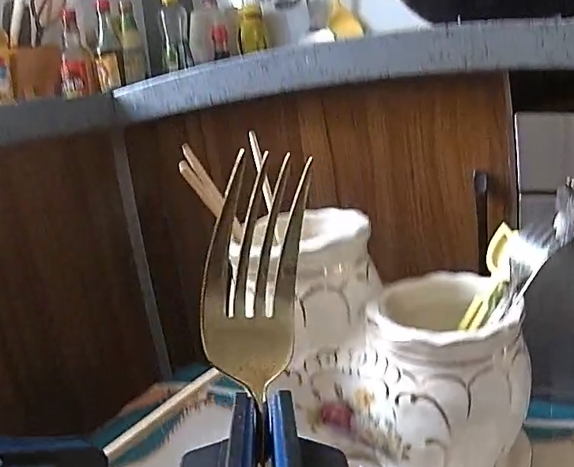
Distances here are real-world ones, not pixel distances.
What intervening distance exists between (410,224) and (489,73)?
172mm

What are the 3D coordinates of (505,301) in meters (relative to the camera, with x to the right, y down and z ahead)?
(0.110, 0.032, 0.225)

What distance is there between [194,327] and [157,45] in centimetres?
67.0

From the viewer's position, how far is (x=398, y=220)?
48.8cm

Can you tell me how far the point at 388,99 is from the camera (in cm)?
46.1

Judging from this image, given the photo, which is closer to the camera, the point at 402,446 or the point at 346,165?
the point at 402,446

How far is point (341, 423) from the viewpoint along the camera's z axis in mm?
242

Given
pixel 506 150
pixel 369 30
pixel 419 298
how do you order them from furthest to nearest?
pixel 369 30 → pixel 506 150 → pixel 419 298

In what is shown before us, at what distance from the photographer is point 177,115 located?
0.57 m

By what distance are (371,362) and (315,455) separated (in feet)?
0.46

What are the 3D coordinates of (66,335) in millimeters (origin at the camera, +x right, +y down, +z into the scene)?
(-258, 115, 521)

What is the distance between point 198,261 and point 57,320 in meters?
0.19

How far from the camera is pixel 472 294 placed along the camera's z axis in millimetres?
250

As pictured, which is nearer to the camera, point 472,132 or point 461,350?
point 461,350

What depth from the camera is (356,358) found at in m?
0.23

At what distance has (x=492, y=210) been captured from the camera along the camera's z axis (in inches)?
17.43

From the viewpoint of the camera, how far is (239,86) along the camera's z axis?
49.4cm
